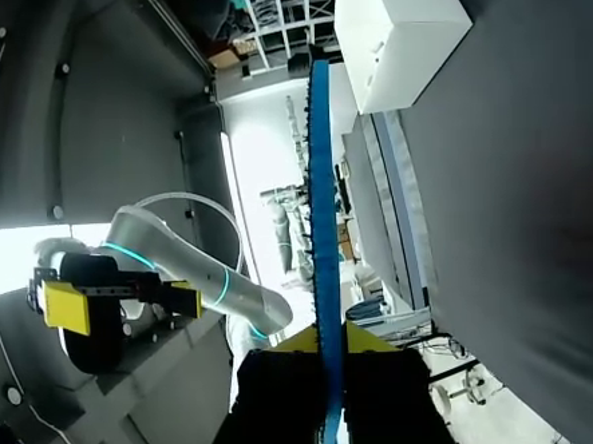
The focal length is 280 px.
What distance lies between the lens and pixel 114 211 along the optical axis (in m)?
2.85

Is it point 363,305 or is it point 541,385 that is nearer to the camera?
point 541,385

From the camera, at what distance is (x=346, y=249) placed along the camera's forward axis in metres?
4.53

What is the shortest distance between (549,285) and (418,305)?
0.93 m

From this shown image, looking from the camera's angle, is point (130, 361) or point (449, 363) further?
point (449, 363)

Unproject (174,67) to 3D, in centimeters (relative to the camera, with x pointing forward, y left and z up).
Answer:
(375.6, 205.4, 245.2)

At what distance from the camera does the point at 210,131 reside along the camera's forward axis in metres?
4.92

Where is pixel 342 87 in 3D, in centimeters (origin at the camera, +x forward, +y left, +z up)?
(135.9, -22.5, 71.5)

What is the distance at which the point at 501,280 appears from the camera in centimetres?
40.1

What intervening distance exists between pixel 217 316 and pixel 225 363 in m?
1.22

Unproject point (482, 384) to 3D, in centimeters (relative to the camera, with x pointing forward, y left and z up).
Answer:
(181.2, -161.9, -150.3)

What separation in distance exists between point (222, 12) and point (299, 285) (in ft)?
10.32

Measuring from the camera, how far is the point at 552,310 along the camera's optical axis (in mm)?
259

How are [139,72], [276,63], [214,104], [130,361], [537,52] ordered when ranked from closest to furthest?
[537,52] → [130,361] → [139,72] → [276,63] → [214,104]

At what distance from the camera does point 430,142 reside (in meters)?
0.60

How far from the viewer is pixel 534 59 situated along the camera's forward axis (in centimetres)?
19.9

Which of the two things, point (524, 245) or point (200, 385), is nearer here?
point (524, 245)

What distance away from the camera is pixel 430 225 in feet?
2.40

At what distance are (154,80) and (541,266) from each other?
507.7cm

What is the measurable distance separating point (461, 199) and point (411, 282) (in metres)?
0.71

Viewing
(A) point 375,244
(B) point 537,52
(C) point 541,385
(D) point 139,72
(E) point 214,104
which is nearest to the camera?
(B) point 537,52

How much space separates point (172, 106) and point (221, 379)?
195.86 inches

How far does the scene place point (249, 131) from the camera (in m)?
4.92
